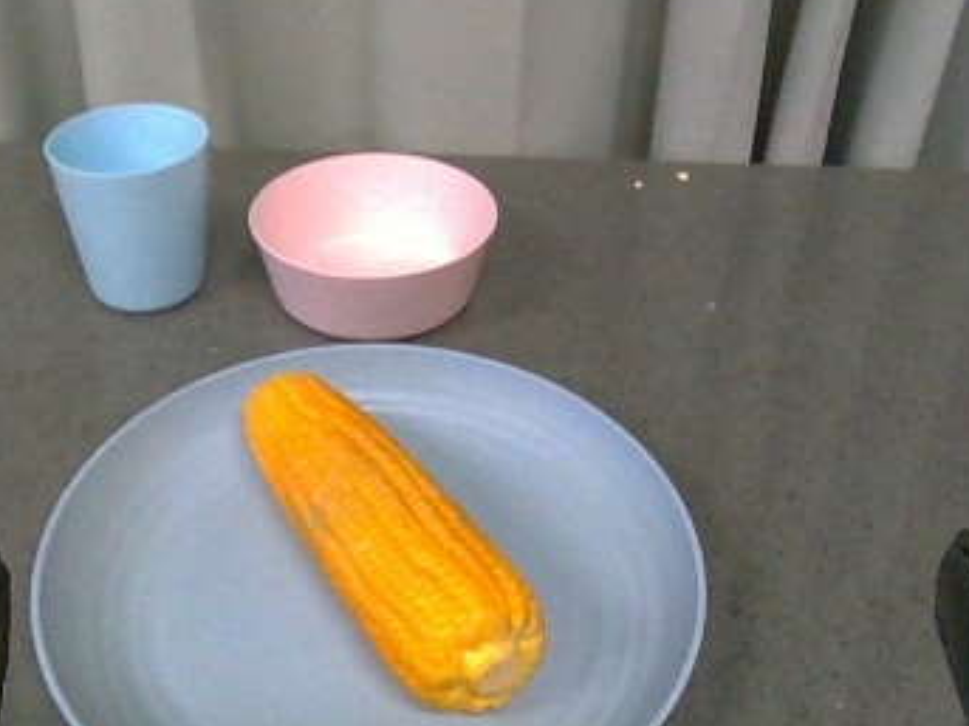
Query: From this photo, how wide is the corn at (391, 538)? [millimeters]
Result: 47 millimeters.
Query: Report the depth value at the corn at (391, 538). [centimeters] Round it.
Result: 36 centimeters.
